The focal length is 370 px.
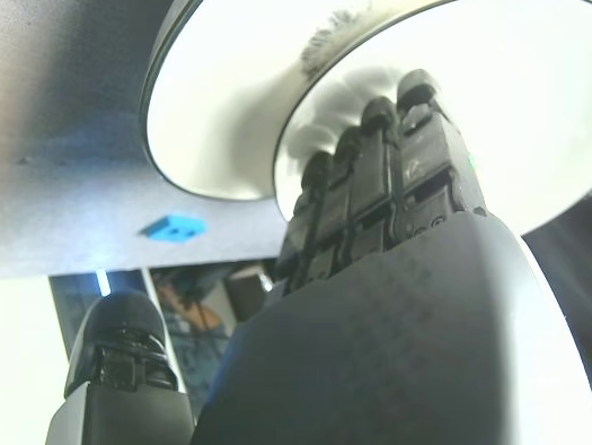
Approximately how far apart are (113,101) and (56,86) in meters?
0.020

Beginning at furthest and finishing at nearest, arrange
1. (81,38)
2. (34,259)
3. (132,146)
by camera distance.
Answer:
(34,259) > (132,146) > (81,38)

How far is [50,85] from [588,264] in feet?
2.921

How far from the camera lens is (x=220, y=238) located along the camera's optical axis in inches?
14.25

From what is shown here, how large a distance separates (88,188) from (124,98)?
0.227 ft

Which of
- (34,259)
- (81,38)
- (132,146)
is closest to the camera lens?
(81,38)

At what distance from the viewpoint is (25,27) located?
4.01 inches

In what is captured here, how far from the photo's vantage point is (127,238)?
10.70 inches

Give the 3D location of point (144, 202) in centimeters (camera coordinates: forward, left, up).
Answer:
(23.0, 9.4, 1.2)

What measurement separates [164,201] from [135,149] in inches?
2.66

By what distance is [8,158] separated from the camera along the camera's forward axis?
0.147 m

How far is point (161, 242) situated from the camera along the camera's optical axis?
1.007 ft

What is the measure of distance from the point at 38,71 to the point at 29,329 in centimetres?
44.8

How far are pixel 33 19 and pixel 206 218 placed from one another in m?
0.203

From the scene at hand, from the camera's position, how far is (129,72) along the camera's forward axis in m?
0.132

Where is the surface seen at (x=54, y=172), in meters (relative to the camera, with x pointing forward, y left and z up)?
(0.167, 0.109, 0.023)

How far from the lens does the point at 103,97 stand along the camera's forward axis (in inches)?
5.41

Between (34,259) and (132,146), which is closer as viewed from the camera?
(132,146)

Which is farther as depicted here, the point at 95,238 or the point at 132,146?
the point at 95,238

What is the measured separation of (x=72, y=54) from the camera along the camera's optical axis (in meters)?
0.116

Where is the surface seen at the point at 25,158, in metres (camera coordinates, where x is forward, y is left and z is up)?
(0.151, 0.110, 0.026)

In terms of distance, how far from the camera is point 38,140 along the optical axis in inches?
5.67

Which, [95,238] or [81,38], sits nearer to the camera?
[81,38]
